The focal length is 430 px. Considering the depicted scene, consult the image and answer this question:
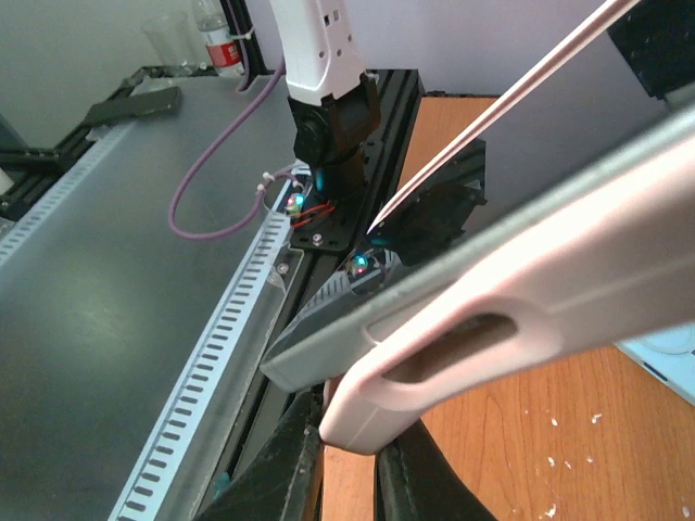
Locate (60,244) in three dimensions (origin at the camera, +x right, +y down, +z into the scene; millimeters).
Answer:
(-381, -18, 559)

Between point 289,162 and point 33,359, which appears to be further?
point 289,162

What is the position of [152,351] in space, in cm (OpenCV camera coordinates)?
(-19.7, 9.4, 42.8)

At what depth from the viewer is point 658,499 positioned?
0.290 metres

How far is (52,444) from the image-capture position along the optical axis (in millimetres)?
382

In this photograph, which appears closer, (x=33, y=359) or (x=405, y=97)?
(x=33, y=359)

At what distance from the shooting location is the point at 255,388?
38.5 cm

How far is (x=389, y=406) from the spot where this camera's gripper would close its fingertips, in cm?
3.3

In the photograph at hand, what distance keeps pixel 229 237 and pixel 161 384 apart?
0.189m

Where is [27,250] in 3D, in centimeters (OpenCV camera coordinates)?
(-42.7, -1.1, 56.2)

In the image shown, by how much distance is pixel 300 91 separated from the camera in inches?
15.54

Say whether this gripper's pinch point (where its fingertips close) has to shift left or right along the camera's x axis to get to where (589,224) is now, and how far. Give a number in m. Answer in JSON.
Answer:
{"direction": "right", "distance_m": 0.023}

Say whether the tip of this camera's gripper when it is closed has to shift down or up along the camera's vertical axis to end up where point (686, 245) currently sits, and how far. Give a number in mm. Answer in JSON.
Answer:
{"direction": "up", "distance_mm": 34}

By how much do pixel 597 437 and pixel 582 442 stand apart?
0.040 feet

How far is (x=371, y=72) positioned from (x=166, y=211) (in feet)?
1.341

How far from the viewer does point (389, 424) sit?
6.6 centimetres

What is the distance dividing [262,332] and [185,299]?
0.107m

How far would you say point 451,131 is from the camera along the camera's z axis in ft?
1.915

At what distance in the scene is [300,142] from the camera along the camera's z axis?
0.438 m

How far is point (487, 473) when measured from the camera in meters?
0.316

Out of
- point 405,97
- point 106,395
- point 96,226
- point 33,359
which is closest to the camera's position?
point 106,395

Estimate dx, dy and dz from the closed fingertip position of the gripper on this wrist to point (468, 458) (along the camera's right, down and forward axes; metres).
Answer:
(0.092, 0.121, 0.229)

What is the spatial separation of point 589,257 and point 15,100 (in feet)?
4.532

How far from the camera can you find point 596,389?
34.2cm

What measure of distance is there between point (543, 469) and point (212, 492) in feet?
0.837

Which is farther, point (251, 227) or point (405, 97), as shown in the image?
point (405, 97)

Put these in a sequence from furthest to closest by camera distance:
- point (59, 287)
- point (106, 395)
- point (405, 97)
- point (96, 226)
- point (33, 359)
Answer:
1. point (405, 97)
2. point (96, 226)
3. point (59, 287)
4. point (33, 359)
5. point (106, 395)
